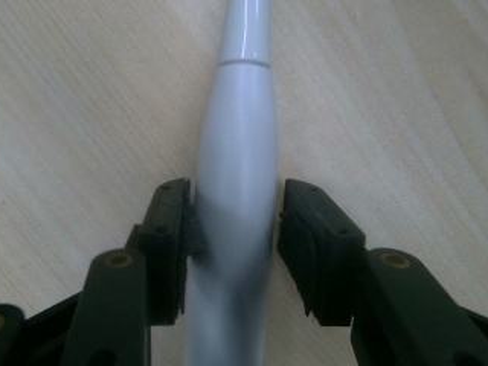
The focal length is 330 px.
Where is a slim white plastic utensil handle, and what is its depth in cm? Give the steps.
Pixel: (238, 151)
Endpoints: (197, 180), (275, 186)
Size in the image = sqrt((275 - 197)^2 + (186 - 180)^2) = 78 px
Actual size ≈ 2.1 cm
Depth = focal length * actual size / size in the image = 330 * 2.1 / 78 = 8.9 cm
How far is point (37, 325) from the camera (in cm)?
6.0
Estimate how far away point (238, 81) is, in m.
0.085
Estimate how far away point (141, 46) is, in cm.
11.4
